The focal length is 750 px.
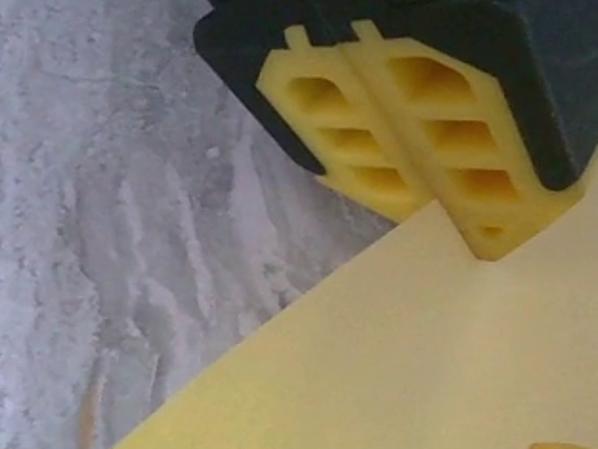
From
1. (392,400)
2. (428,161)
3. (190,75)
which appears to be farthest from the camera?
(190,75)

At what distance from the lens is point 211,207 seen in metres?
0.151

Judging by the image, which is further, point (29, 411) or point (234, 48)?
point (29, 411)

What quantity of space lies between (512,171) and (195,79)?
0.254 feet

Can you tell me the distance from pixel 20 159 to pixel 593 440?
0.125m

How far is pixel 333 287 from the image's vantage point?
0.471 ft

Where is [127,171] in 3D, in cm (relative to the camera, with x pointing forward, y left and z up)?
(15.2, 3.5, 1.1)

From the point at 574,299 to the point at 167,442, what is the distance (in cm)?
8.4

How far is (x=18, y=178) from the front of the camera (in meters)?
0.149

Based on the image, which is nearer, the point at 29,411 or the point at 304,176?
the point at 29,411

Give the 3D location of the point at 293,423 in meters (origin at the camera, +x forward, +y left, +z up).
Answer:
(0.136, 0.001, -0.036)

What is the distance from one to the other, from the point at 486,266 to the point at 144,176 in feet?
0.234

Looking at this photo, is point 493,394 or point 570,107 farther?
point 493,394

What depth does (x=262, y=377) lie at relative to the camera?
138 mm

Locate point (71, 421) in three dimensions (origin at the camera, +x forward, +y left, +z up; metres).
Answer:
(0.135, 0.042, -0.036)

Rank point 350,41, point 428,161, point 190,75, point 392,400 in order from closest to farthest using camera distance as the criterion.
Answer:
point 350,41, point 428,161, point 392,400, point 190,75

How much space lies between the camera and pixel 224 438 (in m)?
0.134

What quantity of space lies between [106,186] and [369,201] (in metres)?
0.053

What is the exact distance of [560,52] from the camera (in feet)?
0.304

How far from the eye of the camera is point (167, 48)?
0.161 meters

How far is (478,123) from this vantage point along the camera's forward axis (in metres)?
0.107

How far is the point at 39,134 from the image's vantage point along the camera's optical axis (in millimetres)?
152

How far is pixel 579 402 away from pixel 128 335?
0.087m
